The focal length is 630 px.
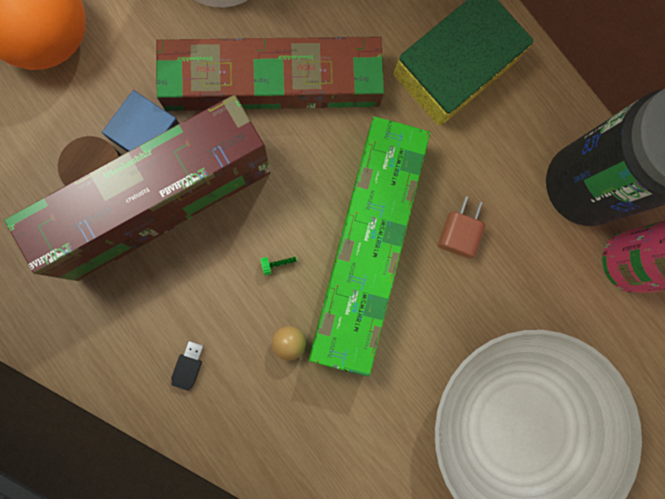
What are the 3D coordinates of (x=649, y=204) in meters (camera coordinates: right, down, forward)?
(0.217, -0.031, 0.429)

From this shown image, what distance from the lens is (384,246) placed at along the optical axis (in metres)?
0.48

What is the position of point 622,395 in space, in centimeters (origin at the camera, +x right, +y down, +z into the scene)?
(22.4, 11.3, 48.5)

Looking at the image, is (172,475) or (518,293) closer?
(172,475)

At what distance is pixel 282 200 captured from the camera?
20.60 inches

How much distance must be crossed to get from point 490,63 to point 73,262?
355 mm

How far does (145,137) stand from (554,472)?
42.5 centimetres

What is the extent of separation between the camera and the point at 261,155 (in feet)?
1.50

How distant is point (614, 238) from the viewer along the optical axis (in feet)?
1.71

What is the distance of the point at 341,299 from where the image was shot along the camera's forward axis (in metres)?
0.48

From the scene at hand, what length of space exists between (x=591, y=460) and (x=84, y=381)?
1.340 ft

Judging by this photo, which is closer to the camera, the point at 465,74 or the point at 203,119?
the point at 203,119

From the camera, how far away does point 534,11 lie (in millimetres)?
859

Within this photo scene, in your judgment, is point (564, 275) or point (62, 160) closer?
point (62, 160)

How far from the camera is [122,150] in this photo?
0.52 meters

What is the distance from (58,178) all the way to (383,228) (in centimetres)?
27.0

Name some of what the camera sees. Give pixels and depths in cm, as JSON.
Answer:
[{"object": "charger", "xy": [462, 233], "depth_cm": 50.7}, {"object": "block", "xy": [137, 122], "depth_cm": 50.1}, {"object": "box", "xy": [270, 72], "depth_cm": 50.0}, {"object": "bowl", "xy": [538, 422], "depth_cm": 51.0}]

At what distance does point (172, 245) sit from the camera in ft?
1.69
